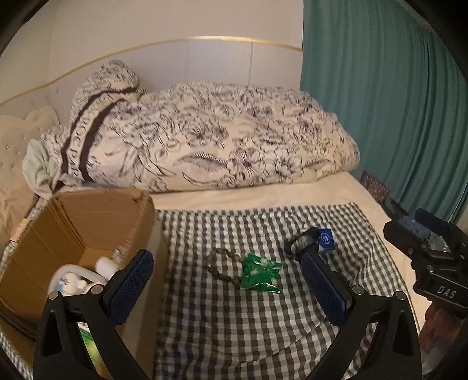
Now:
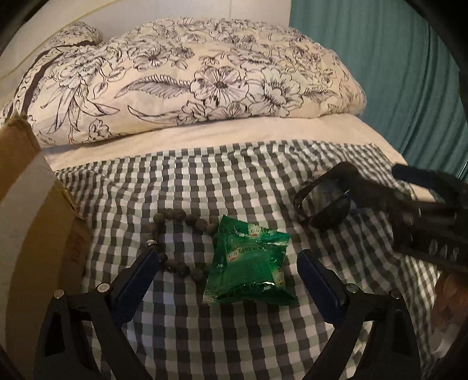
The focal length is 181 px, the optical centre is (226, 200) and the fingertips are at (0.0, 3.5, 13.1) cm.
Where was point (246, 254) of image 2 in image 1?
[259, 271]
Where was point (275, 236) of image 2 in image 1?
[274, 264]
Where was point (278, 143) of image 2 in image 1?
[281, 210]
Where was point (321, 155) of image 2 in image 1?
[308, 217]
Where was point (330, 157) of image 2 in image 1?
[314, 217]
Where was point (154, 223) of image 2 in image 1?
[210, 255]
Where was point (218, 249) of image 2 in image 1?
[246, 269]
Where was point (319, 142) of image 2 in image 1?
[309, 207]
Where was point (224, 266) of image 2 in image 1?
[249, 277]
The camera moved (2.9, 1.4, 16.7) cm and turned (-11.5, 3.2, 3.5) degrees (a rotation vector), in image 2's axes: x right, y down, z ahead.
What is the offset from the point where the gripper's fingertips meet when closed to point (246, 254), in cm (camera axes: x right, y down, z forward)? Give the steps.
Same point in image 1: (259, 271)
Lens distortion: too large to triangulate
Estimated depth ≈ 13.7 cm
Right of the camera = (x − centre x) × depth / focal length = (246 − 226) × 13.7 / 181 = 1.5 cm
Down from the camera = (y − centre y) × depth / focal length = (254 − 200) × 13.7 / 181 = 4.1 cm
From the fingertips = (right, down, depth) − fingertips = (1.5, 4.1, 13.7) − (0.0, 3.5, 13.1) = (1.5, 0.6, 0.6) cm
Would the fingertips close on that exact spot? yes
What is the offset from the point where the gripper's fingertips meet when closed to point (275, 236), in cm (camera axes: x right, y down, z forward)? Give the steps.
Same point in image 1: (274, 264)
Lens distortion: too large to triangulate
Estimated depth ≈ 16.2 cm
Right of the camera = (x − centre x) × depth / focal length = (275 − 226) × 16.2 / 181 = 4.4 cm
Down from the camera = (y − centre y) × depth / focal length = (236 − 200) × 16.2 / 181 = 3.2 cm
From the fingertips = (right, down, depth) − fingertips = (4.4, 3.2, 16.2) − (0.0, 3.5, 13.1) = (4.4, -0.3, 3.1) cm
Would the fingertips close on that exact spot? no
